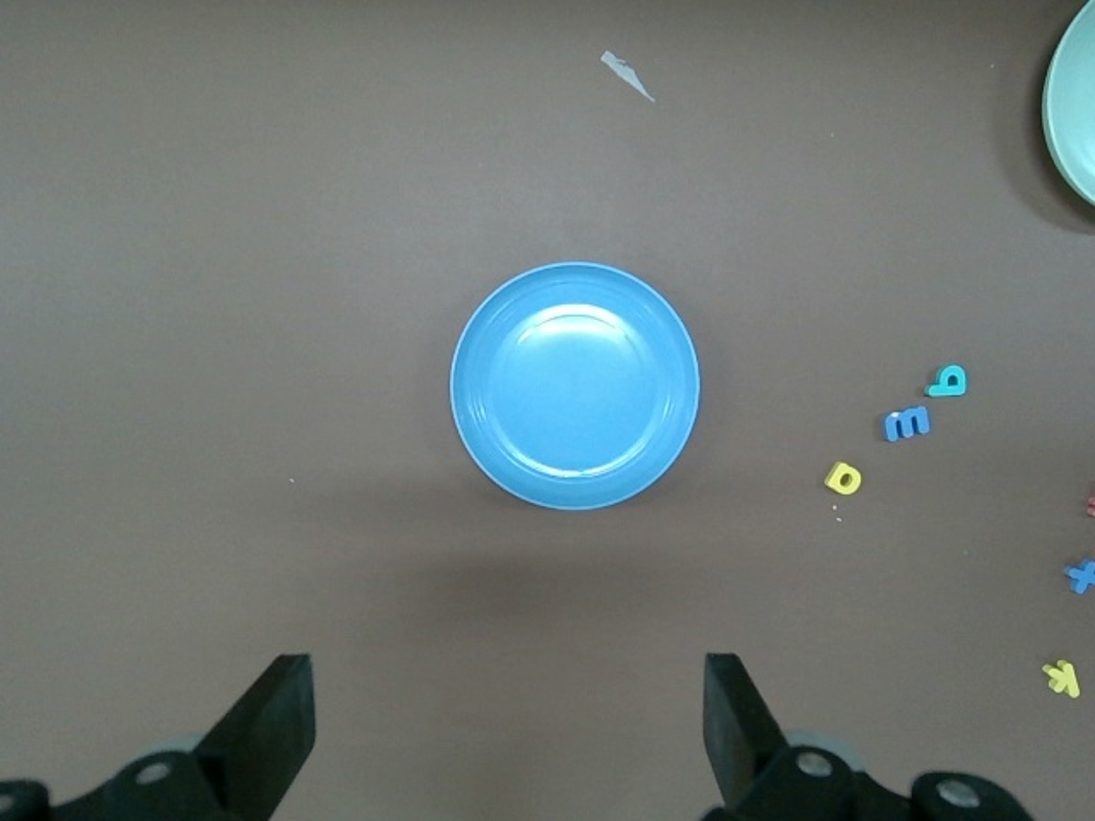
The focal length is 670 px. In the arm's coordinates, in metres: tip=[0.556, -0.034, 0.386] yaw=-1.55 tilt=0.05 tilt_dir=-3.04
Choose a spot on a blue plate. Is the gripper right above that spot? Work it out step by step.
Blue plate: pixel (575, 385)
Spot straight below the gripper: (538, 429)
Error right in the picture ≈ 0.031 m
Error up in the picture ≈ 0.034 m
Picture right, in the arm's axes = (cos(yaw), sin(yaw)) = (cos(-1.55), sin(-1.55)) = (0.021, -1.000)
Picture up, in the arm's axes = (-sin(yaw), cos(yaw)) = (1.000, 0.021)
Move = error right × picture right + error up × picture up = 0.031 × (0.021, -1.000) + 0.034 × (1.000, 0.021) = (0.035, -0.030) m
Goal = tip + move = (0.556, -0.034) + (0.035, -0.030) = (0.591, -0.064) m
Distance to move = √(0.035² + (-0.030)²) = 0.046 m
Lined up (within 0.02 m)? 0.046 ≥ 0.02, so no
